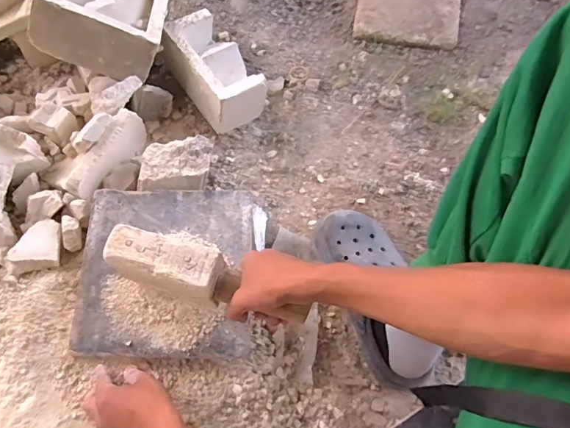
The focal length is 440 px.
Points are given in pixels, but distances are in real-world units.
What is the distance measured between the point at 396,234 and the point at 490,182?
1.023 feet

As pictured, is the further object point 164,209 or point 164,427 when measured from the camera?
point 164,209

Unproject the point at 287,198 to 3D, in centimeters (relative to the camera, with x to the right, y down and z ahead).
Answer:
(0.2, -2.6, 76.9)

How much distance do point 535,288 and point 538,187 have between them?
91 mm

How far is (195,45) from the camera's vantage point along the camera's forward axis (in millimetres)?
831

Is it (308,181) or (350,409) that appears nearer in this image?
(350,409)

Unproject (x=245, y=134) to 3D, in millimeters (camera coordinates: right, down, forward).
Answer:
(-75, -147, 815)

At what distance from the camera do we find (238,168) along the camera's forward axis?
30.88 inches

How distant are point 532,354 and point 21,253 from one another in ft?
2.058

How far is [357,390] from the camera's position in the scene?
64.1cm

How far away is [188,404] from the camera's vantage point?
56.7 cm

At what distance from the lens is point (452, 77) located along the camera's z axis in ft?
2.907

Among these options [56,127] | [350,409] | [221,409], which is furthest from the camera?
[56,127]

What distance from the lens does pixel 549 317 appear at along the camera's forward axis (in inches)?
14.08

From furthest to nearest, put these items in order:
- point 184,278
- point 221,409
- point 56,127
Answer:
point 56,127, point 221,409, point 184,278

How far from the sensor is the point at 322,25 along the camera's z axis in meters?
0.937

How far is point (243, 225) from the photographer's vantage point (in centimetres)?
65.7

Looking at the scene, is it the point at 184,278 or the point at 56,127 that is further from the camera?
the point at 56,127

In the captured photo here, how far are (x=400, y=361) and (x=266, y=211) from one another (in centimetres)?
30.8

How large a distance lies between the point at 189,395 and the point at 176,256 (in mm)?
206

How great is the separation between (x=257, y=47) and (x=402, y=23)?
0.946 feet

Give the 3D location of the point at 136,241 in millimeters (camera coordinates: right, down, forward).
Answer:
(-175, 32, 504)

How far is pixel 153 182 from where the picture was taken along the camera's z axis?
0.666m
